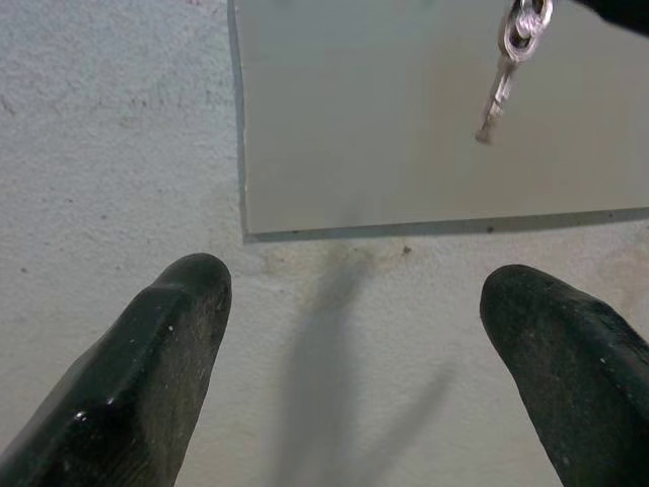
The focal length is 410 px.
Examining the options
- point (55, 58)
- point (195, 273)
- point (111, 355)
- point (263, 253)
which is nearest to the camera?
point (111, 355)

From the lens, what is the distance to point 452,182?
0.225 meters

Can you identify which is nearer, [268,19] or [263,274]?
[268,19]

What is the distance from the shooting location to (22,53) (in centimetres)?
16.8

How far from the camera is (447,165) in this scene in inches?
8.67

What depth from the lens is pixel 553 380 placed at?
0.250 ft

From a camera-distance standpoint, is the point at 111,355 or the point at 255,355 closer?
the point at 111,355

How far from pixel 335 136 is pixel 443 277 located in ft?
0.360

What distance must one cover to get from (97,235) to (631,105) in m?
0.290

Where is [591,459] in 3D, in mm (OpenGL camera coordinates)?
(42, -35, -66)

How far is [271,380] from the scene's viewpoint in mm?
258

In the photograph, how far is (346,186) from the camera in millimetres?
215

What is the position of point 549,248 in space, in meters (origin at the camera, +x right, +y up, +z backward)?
(0.137, -0.003, -0.256)

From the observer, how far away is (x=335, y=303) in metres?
0.244

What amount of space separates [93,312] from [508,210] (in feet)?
0.776

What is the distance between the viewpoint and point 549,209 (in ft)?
0.797

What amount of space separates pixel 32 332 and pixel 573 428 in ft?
0.807
